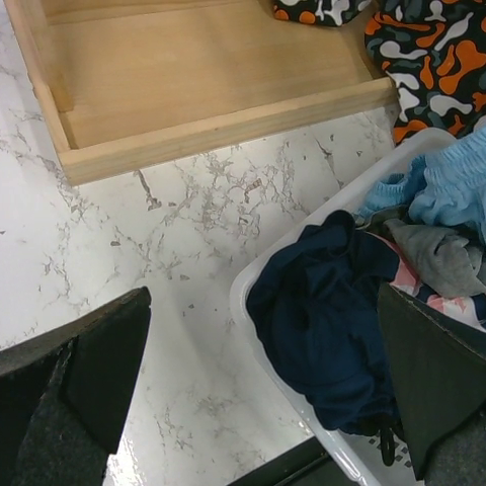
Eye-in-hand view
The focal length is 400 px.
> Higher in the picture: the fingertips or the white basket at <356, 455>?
the fingertips
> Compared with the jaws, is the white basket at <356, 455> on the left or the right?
right
